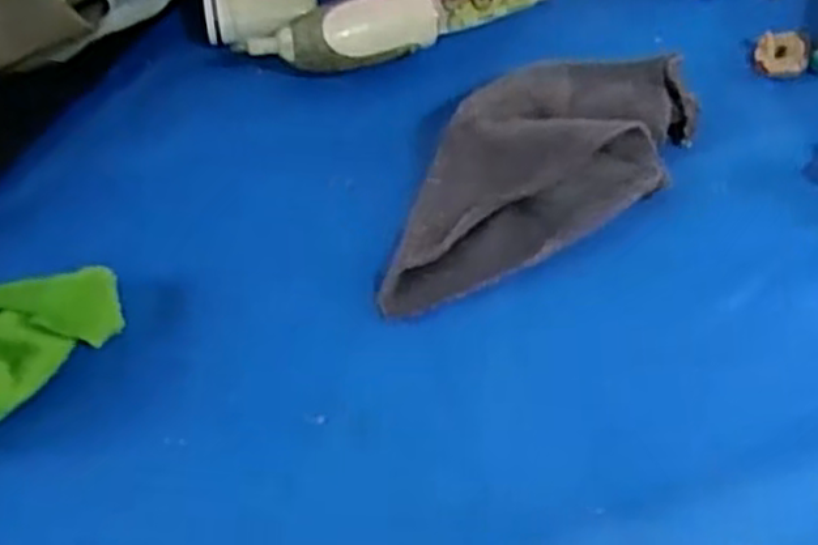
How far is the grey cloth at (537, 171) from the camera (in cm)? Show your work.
Edges: (386, 266), (698, 109)
True span: about 15.7 cm
Apparent span = sqrt((698 - 386)^2 + (266 - 109)^2) = 349 px
Focal length: about 950 px
Distance = focal length * true span / apparent span = 950 * 15.7 / 349 = 42.7 cm
